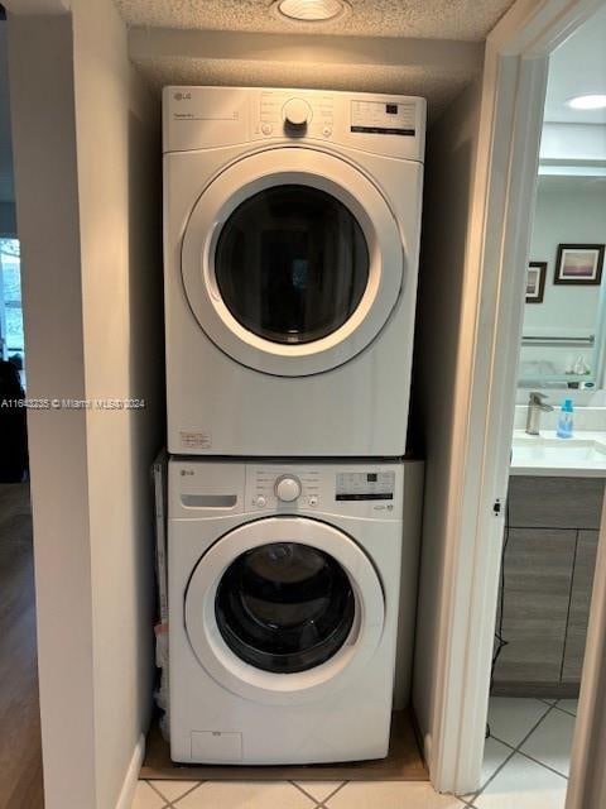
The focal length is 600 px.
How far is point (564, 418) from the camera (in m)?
2.31
